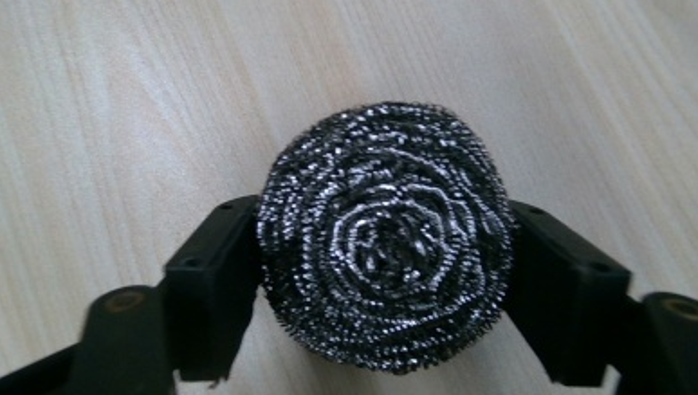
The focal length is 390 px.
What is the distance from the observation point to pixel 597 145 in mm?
118

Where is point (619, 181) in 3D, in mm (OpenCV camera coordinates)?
(80, -5, 118)

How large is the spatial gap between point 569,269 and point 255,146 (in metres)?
0.09

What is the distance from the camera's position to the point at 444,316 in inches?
3.09

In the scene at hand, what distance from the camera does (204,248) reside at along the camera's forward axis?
0.07 metres

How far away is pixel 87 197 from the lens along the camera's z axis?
0.376 ft

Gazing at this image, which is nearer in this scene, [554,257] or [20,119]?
[554,257]

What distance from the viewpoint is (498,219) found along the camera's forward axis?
7.7cm

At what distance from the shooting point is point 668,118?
0.391ft

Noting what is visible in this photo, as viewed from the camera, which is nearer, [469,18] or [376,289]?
[376,289]

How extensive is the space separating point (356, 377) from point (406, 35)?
103 millimetres

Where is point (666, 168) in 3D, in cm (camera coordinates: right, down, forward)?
(9.4, -0.9, 11.8)

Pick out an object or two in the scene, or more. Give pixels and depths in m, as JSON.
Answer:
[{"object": "scrubber", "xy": [386, 235], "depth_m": 0.075}]

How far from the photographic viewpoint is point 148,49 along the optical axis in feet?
0.38

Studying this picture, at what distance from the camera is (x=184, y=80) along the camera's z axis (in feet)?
0.38

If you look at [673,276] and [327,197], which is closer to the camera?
[327,197]

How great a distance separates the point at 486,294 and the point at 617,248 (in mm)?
64

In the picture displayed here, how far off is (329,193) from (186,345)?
0.120ft
